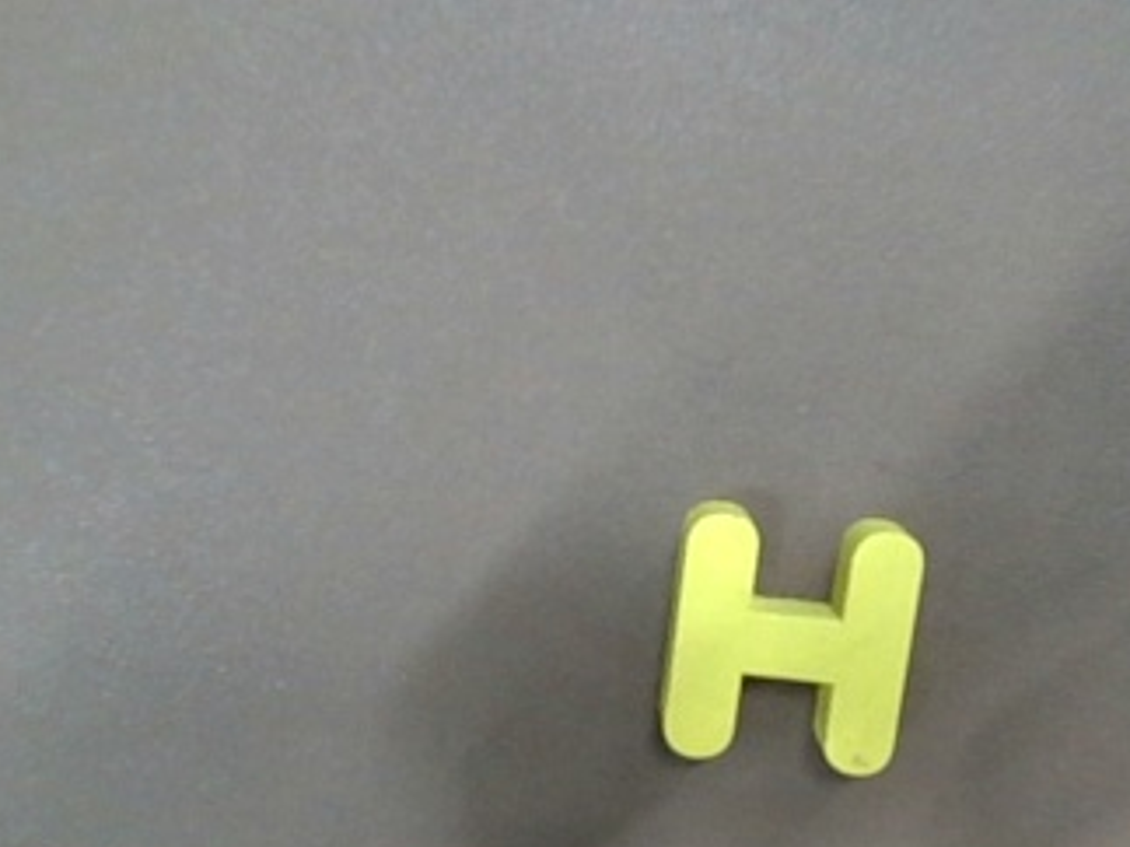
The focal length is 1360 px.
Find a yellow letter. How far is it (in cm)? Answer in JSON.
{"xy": [848, 642], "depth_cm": 16.8}
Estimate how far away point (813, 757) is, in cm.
18.0
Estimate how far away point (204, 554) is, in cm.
17.4
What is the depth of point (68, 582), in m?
0.175
